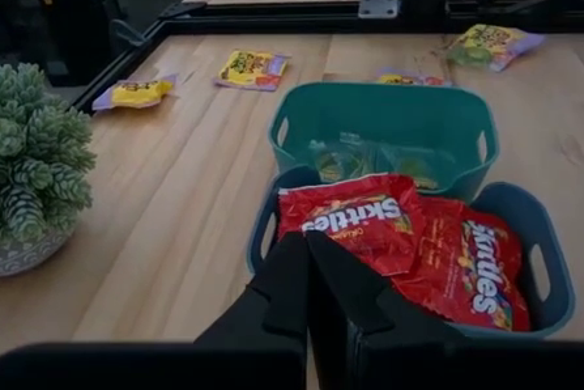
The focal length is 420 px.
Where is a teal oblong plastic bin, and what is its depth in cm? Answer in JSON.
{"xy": [429, 121], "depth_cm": 34.7}
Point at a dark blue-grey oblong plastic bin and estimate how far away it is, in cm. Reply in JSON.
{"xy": [504, 200], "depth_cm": 24.8}
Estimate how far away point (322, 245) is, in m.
0.09
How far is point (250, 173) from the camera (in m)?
0.37
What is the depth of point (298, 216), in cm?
25.3
